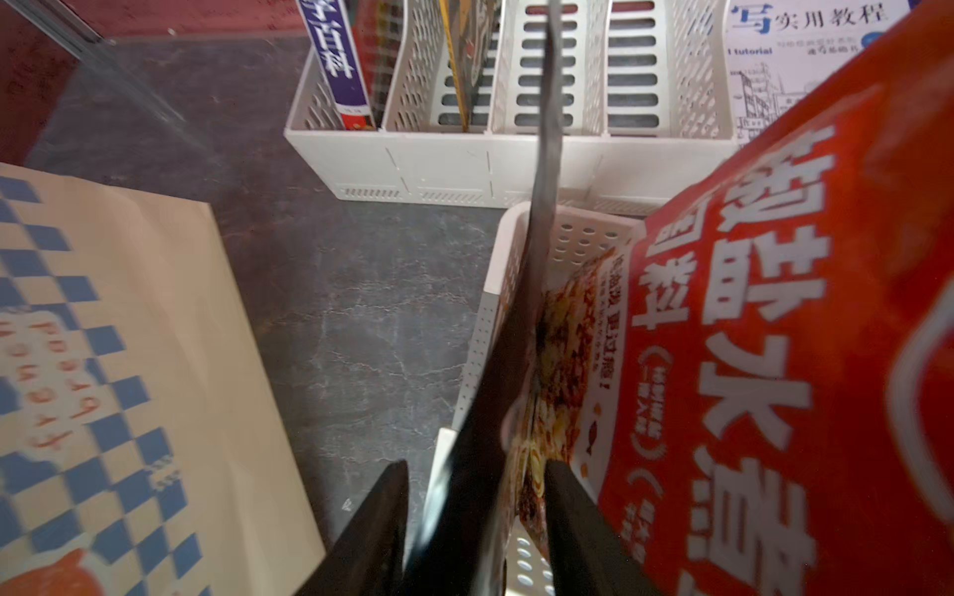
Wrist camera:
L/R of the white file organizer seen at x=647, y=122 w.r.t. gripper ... right
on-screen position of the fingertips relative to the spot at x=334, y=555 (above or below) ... above
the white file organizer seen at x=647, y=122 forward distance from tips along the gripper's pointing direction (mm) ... 292
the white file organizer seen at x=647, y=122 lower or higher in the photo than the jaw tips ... higher
